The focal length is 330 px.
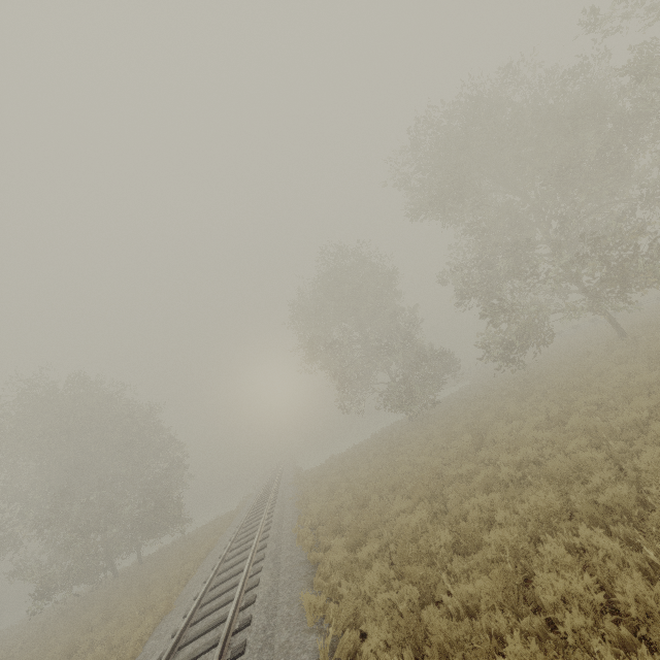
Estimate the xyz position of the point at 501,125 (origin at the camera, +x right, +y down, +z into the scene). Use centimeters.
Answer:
(964, -1150, 1853)

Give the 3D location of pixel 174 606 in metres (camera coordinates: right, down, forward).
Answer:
(-5.61, 10.02, 11.94)

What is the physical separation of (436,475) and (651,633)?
307 inches

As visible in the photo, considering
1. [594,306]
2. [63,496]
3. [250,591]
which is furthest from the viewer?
[63,496]

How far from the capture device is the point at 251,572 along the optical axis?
34.9 ft

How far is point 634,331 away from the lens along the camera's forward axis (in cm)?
1825

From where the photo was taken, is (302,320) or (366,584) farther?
(302,320)

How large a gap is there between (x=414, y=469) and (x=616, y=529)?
9379 mm

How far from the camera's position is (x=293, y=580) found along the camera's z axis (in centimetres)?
905

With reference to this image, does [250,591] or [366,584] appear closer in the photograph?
[366,584]

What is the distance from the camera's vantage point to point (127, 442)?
2516 cm

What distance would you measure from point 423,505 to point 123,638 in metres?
11.8

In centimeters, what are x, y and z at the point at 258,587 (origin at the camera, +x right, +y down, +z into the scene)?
(-203, 730, 936)

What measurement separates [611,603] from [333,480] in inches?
676

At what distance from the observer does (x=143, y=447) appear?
26406 millimetres

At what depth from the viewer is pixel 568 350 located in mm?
24891

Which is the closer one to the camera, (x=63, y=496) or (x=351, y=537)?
(x=351, y=537)

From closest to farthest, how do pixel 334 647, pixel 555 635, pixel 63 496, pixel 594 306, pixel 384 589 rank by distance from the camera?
pixel 555 635 < pixel 334 647 < pixel 384 589 < pixel 594 306 < pixel 63 496

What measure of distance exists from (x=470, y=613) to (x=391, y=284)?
24699 mm

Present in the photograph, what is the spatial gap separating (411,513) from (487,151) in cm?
2042

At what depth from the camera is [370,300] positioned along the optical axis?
2783cm

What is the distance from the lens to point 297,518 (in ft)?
51.7
